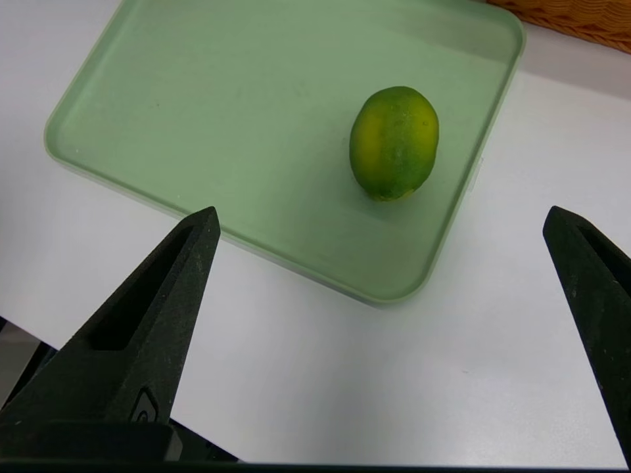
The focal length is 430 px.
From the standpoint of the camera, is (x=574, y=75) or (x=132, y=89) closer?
(x=574, y=75)

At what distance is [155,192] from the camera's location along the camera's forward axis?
0.385m

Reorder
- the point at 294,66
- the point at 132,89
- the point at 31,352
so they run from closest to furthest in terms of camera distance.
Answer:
the point at 294,66
the point at 132,89
the point at 31,352

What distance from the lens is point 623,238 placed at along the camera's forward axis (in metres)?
0.293

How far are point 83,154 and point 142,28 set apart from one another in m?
0.142

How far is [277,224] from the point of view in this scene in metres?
0.352

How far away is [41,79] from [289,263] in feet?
1.101

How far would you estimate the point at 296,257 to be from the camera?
34.1 centimetres

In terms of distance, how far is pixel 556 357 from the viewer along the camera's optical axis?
0.283m

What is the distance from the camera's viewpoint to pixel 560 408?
27.4 centimetres

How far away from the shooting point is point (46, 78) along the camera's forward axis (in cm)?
45.0

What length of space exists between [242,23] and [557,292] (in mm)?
365

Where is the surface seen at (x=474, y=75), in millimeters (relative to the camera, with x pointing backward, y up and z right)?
(-349, 135, 133)

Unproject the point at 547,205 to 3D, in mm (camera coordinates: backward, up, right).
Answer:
(-311, 23, 176)

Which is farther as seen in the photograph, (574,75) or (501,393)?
(574,75)

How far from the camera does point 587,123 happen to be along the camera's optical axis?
32.0 cm

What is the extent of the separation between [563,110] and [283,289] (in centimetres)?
26.5

